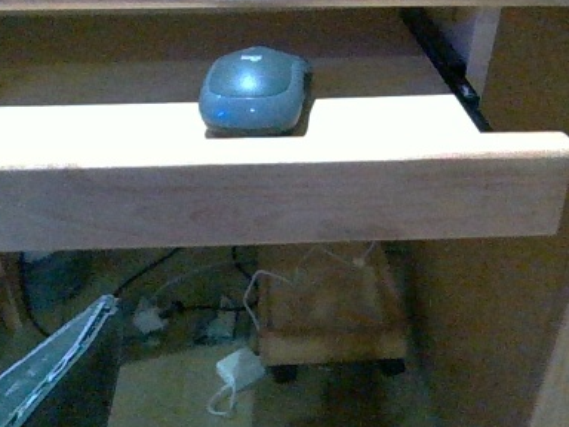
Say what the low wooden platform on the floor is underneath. The pull-out wooden shelf
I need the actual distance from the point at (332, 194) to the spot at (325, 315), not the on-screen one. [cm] 74.2cm
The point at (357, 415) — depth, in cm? 94.1cm
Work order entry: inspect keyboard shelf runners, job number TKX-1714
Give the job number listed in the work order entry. The job number is TKX-1714.
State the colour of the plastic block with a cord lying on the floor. White
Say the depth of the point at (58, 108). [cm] 33.4cm
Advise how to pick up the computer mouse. Grip it gently by its two sides and lift it straight up, without pressing the buttons.
